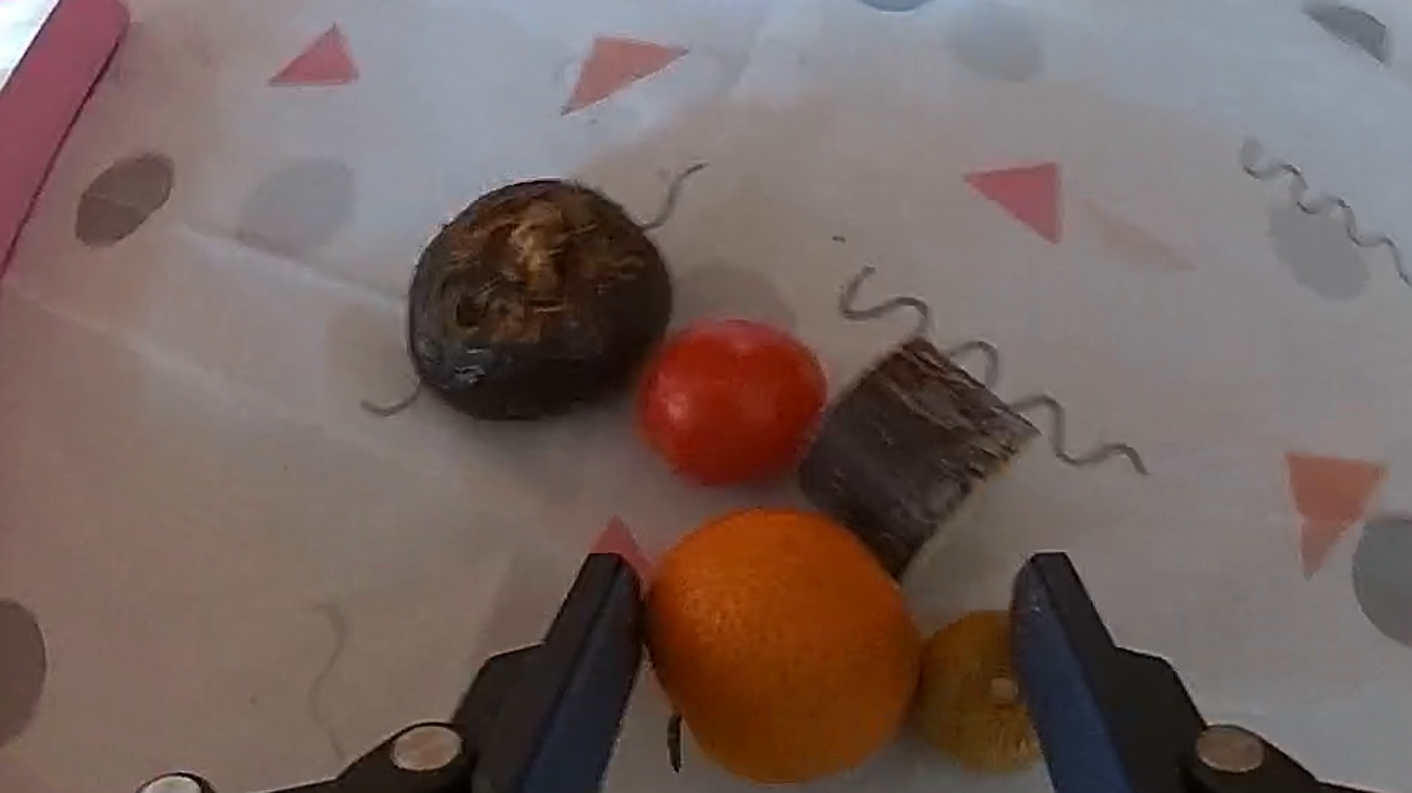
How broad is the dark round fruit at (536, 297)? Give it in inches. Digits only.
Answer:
1.9
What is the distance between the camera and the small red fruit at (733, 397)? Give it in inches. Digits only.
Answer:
5.6
